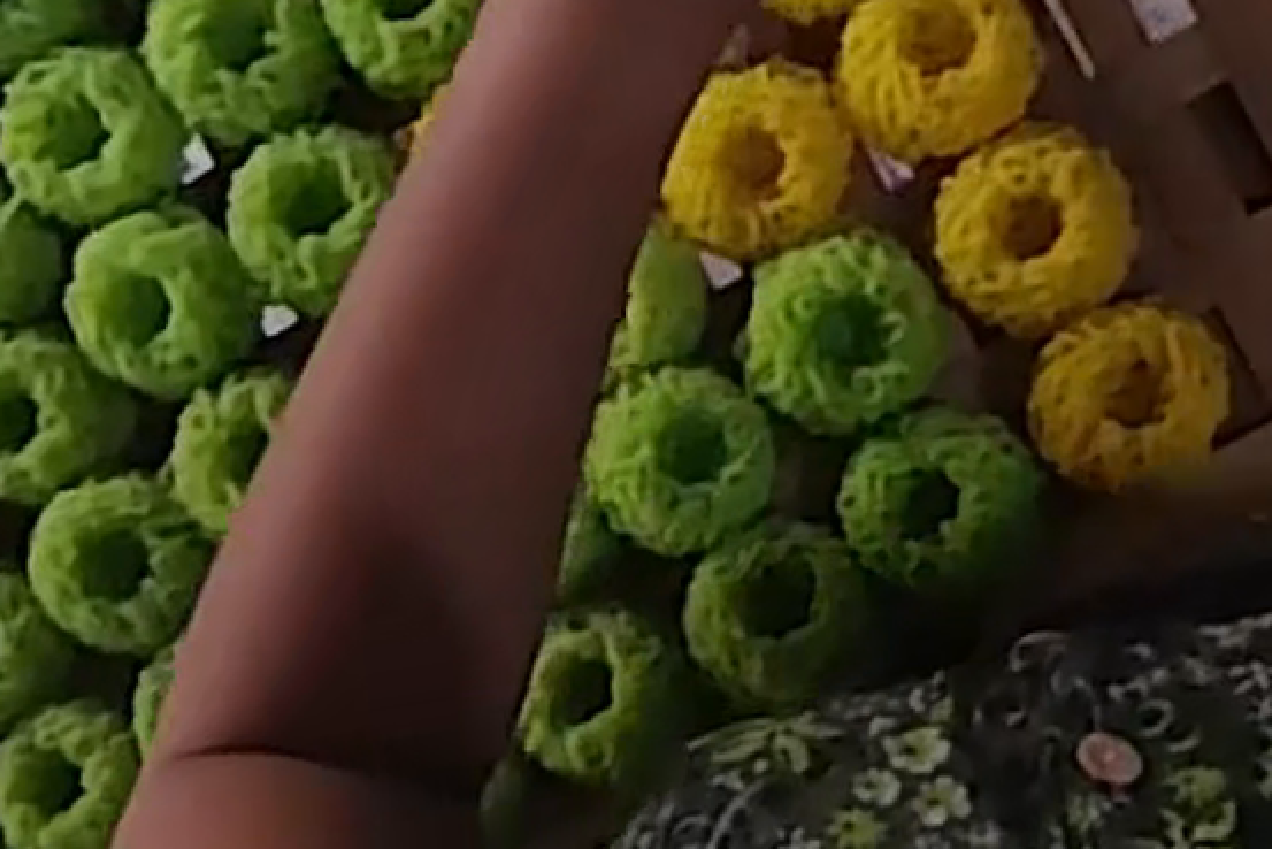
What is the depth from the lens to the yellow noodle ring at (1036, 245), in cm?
47.3
